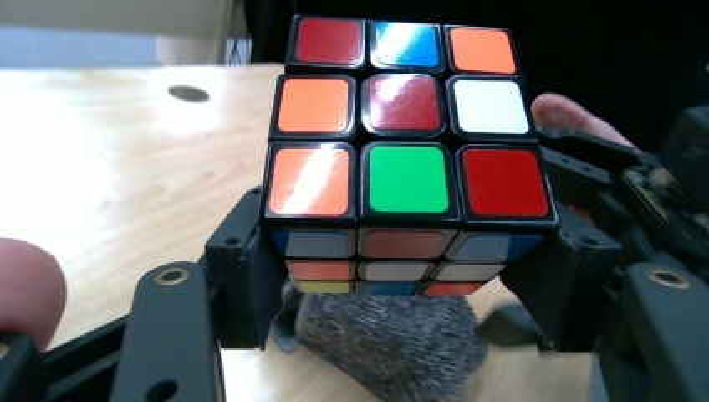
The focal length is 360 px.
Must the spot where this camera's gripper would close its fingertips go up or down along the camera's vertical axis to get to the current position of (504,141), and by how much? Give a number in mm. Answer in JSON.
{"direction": "up", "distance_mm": 20}

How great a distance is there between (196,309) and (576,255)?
6.8 centimetres

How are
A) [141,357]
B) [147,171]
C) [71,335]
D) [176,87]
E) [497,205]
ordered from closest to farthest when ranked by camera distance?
[141,357]
[497,205]
[71,335]
[147,171]
[176,87]

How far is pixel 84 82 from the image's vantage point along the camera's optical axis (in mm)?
403

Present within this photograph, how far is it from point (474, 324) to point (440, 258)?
0.158 m

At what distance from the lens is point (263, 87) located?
551mm

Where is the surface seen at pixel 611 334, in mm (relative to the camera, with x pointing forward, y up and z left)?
(65, -24, -47)

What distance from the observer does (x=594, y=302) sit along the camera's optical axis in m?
0.070

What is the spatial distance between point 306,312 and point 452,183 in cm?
14.5

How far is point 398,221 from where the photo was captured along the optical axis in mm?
72

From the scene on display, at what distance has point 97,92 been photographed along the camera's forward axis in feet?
1.292

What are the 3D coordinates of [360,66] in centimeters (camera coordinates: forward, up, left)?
(8.8, 3.3, -0.1)

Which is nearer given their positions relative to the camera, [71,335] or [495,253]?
[495,253]

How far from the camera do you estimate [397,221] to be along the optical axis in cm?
7.2

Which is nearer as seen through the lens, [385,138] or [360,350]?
[385,138]

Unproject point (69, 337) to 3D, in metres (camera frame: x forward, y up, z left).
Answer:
(0.188, -0.071, 0.149)

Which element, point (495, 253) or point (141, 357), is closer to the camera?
point (141, 357)

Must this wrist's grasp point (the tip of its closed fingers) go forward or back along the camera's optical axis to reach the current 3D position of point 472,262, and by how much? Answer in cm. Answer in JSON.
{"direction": "back", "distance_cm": 2.6}

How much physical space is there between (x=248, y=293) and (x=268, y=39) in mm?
1587

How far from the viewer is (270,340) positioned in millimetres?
222

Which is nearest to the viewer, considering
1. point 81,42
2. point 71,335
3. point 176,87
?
point 71,335

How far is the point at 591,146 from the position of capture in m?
0.180

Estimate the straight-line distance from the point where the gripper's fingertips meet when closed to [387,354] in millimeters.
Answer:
109

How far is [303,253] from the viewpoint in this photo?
0.278 feet

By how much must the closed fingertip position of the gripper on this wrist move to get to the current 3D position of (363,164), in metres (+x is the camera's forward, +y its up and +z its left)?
(-0.036, 0.015, 0.008)

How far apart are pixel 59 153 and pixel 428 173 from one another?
0.343 m

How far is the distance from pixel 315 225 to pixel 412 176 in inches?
0.88
